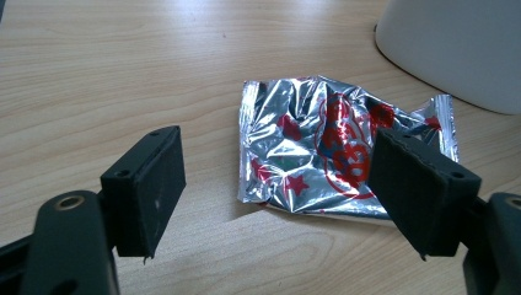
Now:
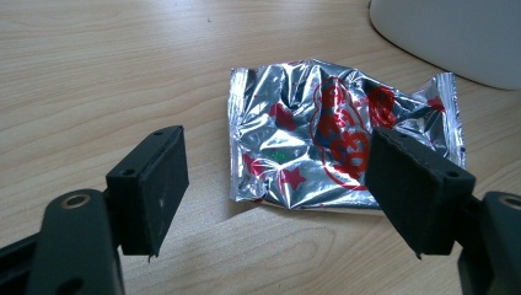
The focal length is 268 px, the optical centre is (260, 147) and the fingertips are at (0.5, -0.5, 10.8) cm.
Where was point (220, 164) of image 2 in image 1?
[229, 168]
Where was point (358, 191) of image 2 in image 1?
[357, 199]
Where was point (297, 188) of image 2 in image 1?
[301, 194]
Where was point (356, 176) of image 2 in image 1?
[356, 185]
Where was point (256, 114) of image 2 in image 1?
[265, 124]
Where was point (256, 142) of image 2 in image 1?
[264, 149]
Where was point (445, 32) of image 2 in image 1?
[445, 57]
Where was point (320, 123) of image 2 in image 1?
[324, 135]
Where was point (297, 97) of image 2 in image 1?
[304, 110]
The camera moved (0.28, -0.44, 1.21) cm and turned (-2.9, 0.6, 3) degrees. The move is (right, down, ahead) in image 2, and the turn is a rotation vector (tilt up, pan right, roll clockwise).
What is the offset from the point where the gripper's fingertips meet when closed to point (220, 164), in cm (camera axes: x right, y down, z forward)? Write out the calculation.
In image 1: (229, 168)
Lens distortion: small
Without the rotation = (229, 168) rotated by (2.9, -0.6, -3) degrees = (227, 156)
Parallax in y = 156 - 164 = -8 px, too small to triangulate
Estimated depth ≈ 16.7 cm
Right of the camera = (x - centre x) × depth / focal length = (220 - 260) × 16.7 / 268 = -2.5 cm
Down from the camera = (y - centre y) × depth / focal length = (164 - 147) × 16.7 / 268 = 1.1 cm
Offset = (right, down, depth) - fingertips = (-2.5, 1.1, 16.7) - (0.5, -0.5, 10.8) = (-3.0, 1.6, 5.9) cm
Between the fingers? no
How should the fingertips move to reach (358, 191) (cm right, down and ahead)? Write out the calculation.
In image 1: (357, 199)
Lens distortion: small
Without the rotation = (357, 199) rotated by (2.9, -0.6, -3) degrees = (355, 180)
Parallax in y = 180 - 191 = -11 px
Pixels from centre = 180 - 147 = 33 px
Depth = (focal length × move down - pixels from centre × move ahead) / parallax = (268 × (-0.44) - 33 × 1.21) / (-11) = (-117.92 - 39.93) / (-11) = -157.85 / (-11) = 14.3 cm
Right of the camera = (x - centre x) × depth / focal length = (358 - 260) × 14.3 / 268 = 5.2 cm
Down from the camera = (y - centre y) × depth / focal length = (191 - 147) × 14.3 / 268 = 2.3 cm
Offset = (right, down, depth) - fingertips = (5.2, 2.3, 14.3) - (0.5, -0.5, 10.8) = (4.7, 2.8, 3.5) cm
Between the fingers? no
